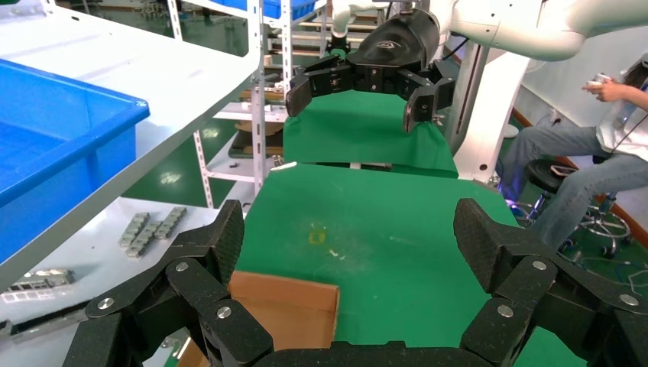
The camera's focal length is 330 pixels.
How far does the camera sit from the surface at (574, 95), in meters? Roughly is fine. about 2.70 m
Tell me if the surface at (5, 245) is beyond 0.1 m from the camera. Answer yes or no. yes
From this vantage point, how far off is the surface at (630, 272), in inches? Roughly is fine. about 73 in
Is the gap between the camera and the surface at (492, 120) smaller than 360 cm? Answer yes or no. yes
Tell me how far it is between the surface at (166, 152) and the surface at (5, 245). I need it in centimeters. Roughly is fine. about 19 cm
